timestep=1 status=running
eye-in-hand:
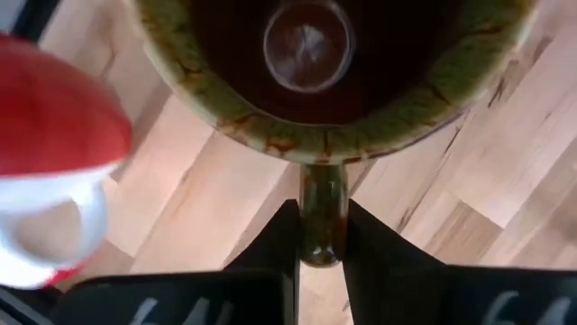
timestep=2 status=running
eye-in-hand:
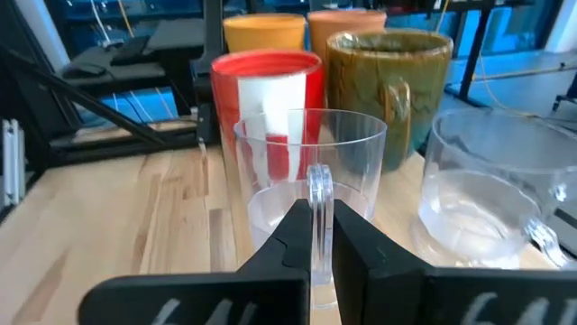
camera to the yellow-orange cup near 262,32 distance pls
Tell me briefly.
Depth: 10.9 inches.
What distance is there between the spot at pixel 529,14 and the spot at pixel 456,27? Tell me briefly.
It's about 44.5 inches.
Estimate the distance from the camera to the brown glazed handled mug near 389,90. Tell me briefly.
Maybe 7.8 inches.
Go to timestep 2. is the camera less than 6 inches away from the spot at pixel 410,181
nope
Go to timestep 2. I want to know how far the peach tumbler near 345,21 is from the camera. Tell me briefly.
I'd say 11.3 inches.
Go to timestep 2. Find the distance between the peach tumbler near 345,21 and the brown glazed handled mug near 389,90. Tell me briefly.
Looks like 5.0 inches.
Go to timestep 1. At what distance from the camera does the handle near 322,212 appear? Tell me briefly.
3.4 inches from the camera.
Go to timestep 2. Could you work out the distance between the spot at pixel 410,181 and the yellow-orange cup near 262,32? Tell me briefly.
Estimated: 7.7 inches.
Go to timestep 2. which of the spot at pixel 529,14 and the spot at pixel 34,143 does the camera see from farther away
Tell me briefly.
I'd go with the spot at pixel 529,14.
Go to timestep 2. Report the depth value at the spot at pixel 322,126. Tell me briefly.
I'd say 8.2 inches.
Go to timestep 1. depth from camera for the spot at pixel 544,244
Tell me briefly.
7.1 inches, roughly.
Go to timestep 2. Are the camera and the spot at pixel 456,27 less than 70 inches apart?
nope
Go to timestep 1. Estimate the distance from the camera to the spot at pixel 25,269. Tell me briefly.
Depth: 4.5 inches.
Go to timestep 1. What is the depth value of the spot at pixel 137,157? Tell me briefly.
Maybe 7.7 inches.
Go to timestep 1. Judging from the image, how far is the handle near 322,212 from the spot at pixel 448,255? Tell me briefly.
I get 5.6 inches.
